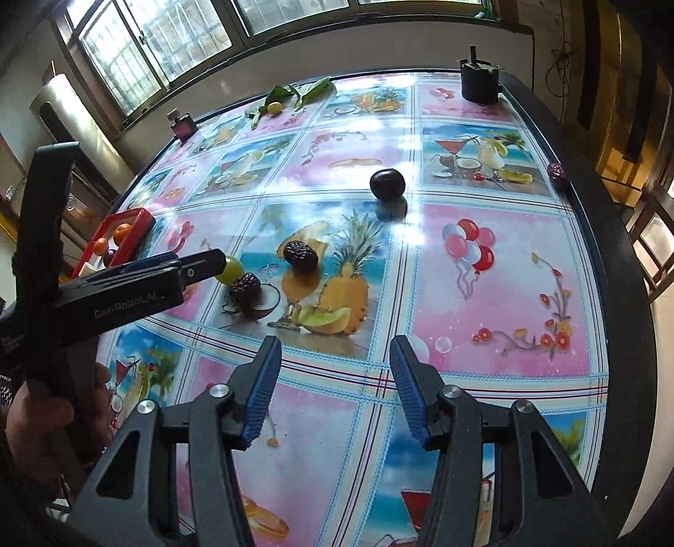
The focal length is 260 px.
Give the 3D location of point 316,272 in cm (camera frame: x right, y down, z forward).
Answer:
(-1.3, -0.4, 18.6)

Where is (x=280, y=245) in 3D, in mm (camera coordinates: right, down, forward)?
(-44, -27, 210)

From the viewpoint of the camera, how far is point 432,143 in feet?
0.766

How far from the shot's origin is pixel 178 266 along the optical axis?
13.7 cm

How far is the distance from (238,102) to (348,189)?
0.565 m

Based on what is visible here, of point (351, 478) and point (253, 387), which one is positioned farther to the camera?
point (351, 478)

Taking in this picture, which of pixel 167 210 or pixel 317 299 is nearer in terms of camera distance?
pixel 317 299

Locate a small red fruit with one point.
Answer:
(556,171)

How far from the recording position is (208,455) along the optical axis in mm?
48

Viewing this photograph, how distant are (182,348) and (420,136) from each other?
0.315 m

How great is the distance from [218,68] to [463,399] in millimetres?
1579

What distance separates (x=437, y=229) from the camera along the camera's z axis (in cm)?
17.7

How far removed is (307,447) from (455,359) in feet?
0.321

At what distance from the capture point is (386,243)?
0.598 feet

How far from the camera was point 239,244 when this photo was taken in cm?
22.6

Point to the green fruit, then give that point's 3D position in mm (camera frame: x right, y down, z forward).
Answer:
[231,269], at (-79, -6, 187)

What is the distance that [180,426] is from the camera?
0.060 metres

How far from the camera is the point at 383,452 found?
0.113 metres

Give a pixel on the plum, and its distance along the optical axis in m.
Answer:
(388, 183), 0.186 m

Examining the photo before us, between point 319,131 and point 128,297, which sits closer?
point 128,297
